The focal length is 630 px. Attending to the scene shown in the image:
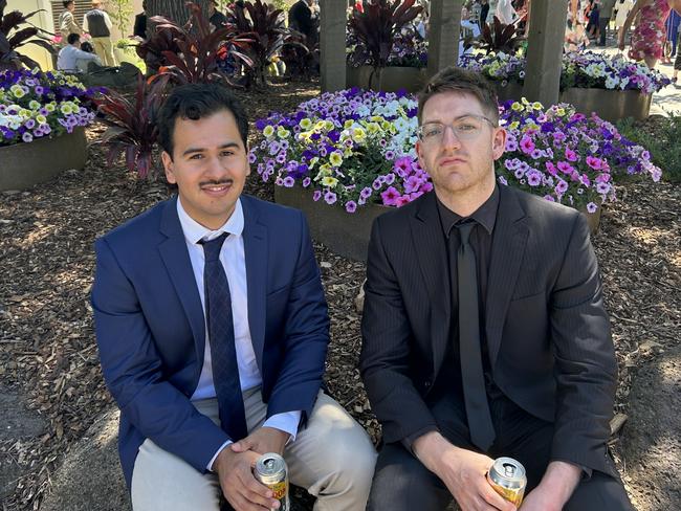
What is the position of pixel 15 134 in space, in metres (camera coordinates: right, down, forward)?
(-2.43, -0.90, 4.70)

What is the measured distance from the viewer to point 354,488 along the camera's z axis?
2021 millimetres

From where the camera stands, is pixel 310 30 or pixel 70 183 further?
pixel 310 30

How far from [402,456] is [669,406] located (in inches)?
51.9

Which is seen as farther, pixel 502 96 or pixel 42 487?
pixel 502 96

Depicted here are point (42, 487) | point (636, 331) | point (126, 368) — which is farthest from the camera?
point (636, 331)

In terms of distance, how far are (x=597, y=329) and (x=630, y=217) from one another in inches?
103

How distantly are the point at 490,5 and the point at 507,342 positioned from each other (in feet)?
47.0

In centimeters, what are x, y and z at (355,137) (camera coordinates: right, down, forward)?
(10, -74, 397)

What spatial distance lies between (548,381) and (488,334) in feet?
1.07

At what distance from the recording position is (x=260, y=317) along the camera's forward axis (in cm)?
215

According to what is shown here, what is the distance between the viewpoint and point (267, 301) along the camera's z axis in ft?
7.23

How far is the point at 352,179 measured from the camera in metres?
3.77

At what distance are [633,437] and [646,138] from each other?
3.74 metres

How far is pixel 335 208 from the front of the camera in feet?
12.7

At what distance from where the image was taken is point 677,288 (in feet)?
11.6

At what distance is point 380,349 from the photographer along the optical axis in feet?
7.18

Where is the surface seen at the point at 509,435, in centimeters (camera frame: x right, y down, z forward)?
(57, 60, 212)

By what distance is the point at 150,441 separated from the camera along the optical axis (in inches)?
80.6

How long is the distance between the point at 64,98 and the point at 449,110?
4.37 meters

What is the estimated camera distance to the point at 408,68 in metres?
8.50

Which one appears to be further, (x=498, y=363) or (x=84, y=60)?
(x=84, y=60)

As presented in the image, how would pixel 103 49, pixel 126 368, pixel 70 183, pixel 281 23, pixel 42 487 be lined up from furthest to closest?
pixel 103 49
pixel 281 23
pixel 70 183
pixel 42 487
pixel 126 368
